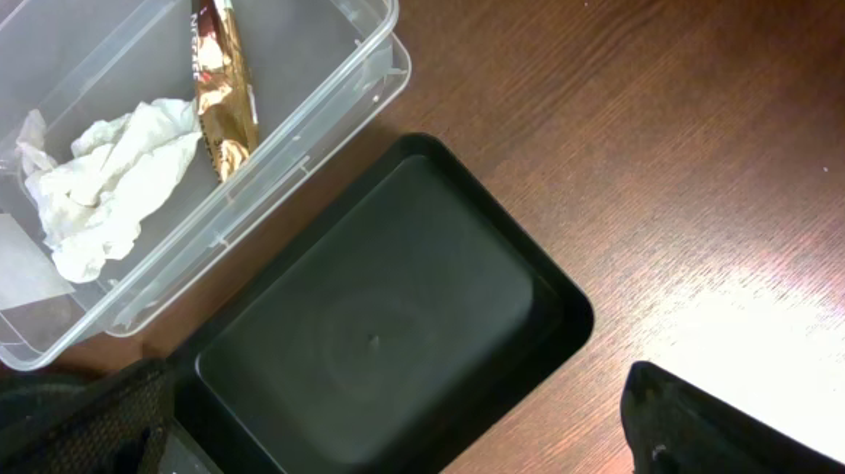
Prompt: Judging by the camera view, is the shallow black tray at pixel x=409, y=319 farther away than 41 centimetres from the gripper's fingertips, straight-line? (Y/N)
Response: N

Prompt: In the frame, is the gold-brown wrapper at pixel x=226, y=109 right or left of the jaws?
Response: Left

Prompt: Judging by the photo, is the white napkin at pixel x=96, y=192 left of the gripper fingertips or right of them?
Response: Left

